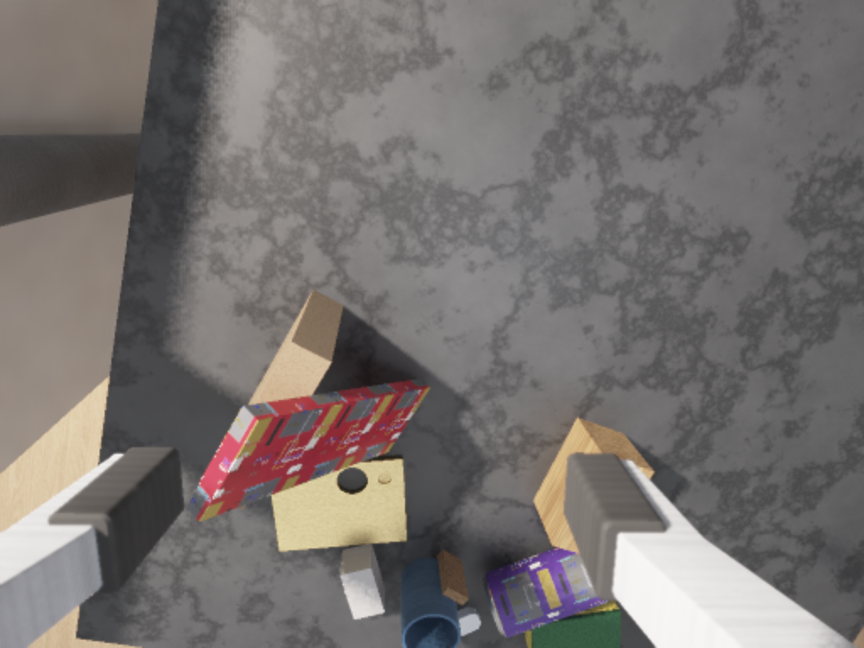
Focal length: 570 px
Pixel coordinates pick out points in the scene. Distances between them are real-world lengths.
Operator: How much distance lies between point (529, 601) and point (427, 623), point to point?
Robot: 11 centimetres
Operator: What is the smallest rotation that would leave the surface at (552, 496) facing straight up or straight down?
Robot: 90°
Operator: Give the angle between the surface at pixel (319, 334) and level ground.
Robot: 90°
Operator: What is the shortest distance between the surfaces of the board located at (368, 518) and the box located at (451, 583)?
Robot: 4 centimetres
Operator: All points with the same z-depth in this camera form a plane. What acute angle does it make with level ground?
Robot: 19°
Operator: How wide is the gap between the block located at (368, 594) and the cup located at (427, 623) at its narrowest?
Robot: 2 centimetres
